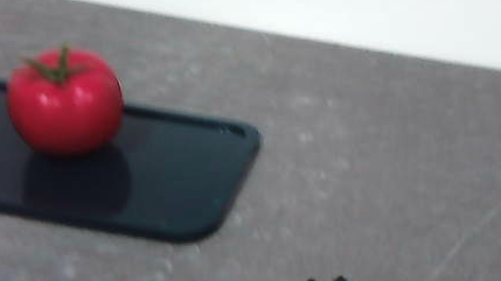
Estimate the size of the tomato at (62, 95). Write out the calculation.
Real size ≈ 8.3 cm
Edges: (48, 51), (82, 153)
Size in the image = √((82 − 48)² + (153 − 51)²) = 108 px
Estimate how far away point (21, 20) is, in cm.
62.6
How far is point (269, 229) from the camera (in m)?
0.362
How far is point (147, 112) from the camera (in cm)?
46.6
